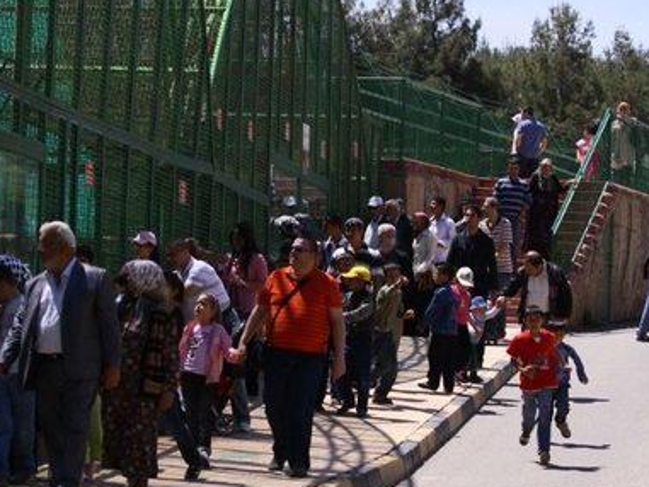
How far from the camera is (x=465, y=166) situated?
41.5m

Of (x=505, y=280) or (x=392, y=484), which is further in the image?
(x=505, y=280)

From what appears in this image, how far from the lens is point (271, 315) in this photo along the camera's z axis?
17.2 meters

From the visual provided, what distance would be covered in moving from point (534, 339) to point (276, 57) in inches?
400

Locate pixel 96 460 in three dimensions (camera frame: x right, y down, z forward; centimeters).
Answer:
(-163, 155, 1666)

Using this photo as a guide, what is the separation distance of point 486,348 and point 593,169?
9716mm

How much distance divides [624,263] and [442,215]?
349 inches

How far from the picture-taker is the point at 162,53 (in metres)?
22.6

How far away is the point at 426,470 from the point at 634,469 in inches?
64.6

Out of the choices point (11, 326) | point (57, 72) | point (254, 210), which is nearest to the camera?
point (11, 326)

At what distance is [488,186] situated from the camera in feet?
135

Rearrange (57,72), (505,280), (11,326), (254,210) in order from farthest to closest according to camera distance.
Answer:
(505,280), (254,210), (57,72), (11,326)

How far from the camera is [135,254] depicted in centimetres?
2078

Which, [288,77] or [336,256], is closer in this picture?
[336,256]

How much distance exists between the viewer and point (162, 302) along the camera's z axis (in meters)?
15.7

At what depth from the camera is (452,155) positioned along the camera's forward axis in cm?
4061

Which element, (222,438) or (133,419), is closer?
(133,419)

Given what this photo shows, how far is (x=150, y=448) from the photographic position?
50.4 feet

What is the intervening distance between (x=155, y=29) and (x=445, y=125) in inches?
721

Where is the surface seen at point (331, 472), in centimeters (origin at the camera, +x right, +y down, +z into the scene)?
(5, 168, 1718)

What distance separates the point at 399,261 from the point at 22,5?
332 inches

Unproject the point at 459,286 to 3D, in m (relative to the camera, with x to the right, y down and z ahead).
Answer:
(1.42, 0.46, 24.90)

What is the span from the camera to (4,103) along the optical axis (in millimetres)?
17520
